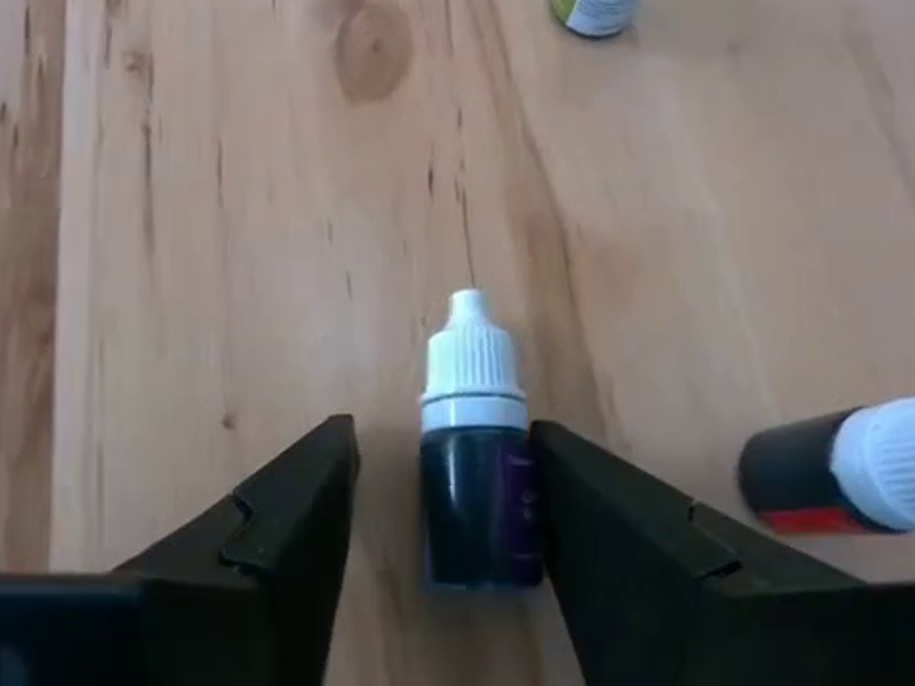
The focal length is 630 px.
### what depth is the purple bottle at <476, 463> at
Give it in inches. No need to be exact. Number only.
3

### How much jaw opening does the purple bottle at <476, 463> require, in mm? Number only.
14

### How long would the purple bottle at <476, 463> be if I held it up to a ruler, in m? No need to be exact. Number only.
0.04

